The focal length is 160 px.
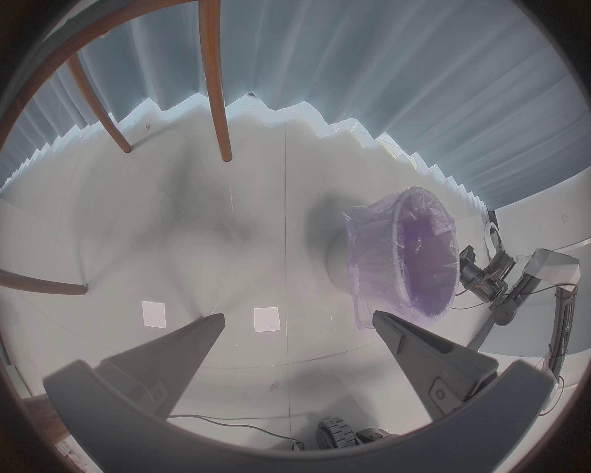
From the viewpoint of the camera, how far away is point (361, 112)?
501mm

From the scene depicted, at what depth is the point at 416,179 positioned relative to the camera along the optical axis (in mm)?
638

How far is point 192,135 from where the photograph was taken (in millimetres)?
378

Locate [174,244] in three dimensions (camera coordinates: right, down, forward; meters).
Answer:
(-0.284, 0.017, 0.320)

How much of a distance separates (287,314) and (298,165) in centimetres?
41.2

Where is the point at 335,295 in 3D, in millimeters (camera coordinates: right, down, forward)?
(107, 154, 406)

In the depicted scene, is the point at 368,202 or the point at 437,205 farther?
the point at 368,202

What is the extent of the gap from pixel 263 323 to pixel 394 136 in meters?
0.88

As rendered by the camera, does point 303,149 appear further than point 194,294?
Yes

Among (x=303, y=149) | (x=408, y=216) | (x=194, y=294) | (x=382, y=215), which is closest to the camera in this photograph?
(x=382, y=215)

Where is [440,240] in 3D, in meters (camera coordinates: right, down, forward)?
(0.304, 0.007, 0.264)

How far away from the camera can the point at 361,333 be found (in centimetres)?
40.4

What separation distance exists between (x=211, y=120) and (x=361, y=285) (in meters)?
0.60

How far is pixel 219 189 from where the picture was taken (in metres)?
0.38

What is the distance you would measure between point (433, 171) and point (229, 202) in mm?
1097

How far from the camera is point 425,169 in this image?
696mm

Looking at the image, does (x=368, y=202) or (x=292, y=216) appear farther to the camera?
(x=368, y=202)

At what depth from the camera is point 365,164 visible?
0.54 meters

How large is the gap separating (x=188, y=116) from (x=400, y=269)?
683mm

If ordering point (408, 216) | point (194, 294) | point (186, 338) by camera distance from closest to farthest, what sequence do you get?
1. point (186, 338)
2. point (408, 216)
3. point (194, 294)

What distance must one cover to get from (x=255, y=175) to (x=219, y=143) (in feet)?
0.41

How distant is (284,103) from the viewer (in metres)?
0.42

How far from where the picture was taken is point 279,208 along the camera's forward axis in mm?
411
